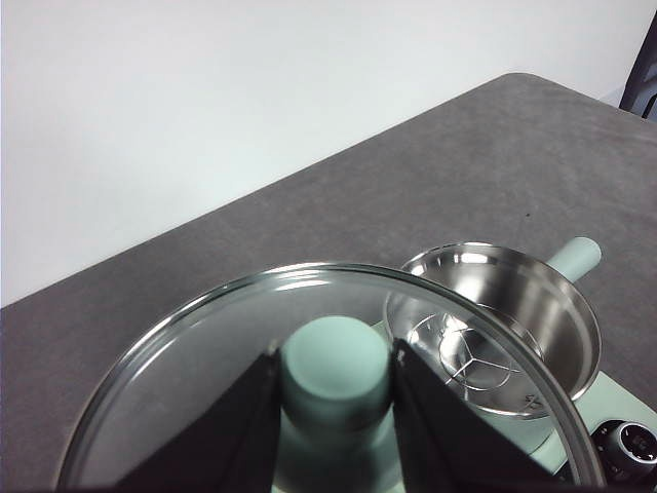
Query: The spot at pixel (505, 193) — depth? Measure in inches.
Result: 26.6 in.
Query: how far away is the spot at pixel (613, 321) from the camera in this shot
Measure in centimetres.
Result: 51.8 cm.
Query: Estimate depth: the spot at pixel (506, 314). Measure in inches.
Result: 14.9 in.
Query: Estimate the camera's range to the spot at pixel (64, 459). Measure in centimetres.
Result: 14.0 cm.
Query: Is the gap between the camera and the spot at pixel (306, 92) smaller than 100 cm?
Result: Yes.
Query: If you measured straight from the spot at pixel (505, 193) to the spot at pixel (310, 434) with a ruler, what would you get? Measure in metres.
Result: 0.627 m.
